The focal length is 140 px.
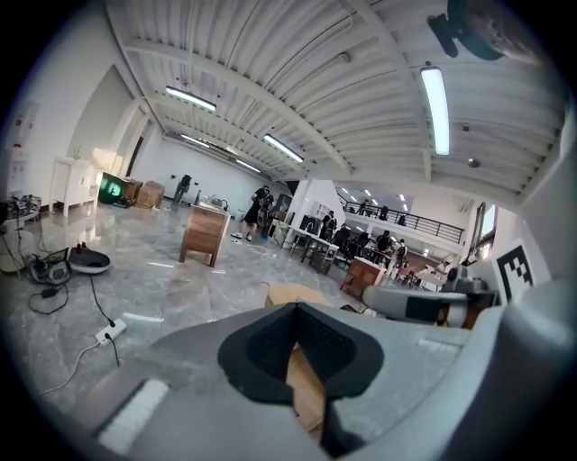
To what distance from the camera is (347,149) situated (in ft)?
8.194

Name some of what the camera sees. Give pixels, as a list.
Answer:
- ribbed ceiling (297, 81)

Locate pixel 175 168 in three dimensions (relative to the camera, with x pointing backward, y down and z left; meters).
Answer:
(-3.503, -2.234, 3.959)

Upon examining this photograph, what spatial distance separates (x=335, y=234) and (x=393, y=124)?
3.010 meters

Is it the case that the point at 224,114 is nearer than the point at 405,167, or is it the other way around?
the point at 405,167

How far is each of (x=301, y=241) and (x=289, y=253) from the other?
0.528 metres

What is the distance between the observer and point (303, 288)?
112.6 cm

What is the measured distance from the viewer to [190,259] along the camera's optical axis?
153.8 cm

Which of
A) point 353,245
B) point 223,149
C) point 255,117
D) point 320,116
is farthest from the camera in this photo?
point 223,149

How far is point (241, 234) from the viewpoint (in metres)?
3.510

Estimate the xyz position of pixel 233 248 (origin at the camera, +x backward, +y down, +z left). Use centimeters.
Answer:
(-260.4, 29.4, 117.1)

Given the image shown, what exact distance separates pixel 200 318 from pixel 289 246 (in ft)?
11.837

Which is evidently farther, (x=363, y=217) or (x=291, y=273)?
(x=363, y=217)

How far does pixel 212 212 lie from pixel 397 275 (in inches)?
234.06

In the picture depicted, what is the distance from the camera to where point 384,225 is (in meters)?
5.314

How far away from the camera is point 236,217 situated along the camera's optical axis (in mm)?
4870

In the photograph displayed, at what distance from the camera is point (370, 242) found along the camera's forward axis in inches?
136.62

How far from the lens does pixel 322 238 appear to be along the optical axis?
400.6cm
